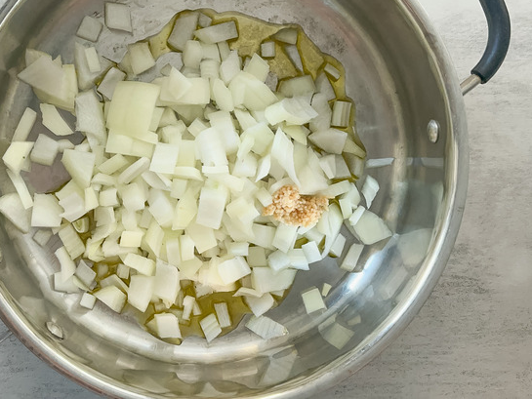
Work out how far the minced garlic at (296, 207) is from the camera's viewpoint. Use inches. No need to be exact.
Maybe 15 in.

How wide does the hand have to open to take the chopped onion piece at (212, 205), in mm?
Probably around 13 mm.

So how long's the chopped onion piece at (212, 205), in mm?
Around 23 mm, longest side.

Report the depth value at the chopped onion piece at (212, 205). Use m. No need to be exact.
About 0.37 m from the camera.

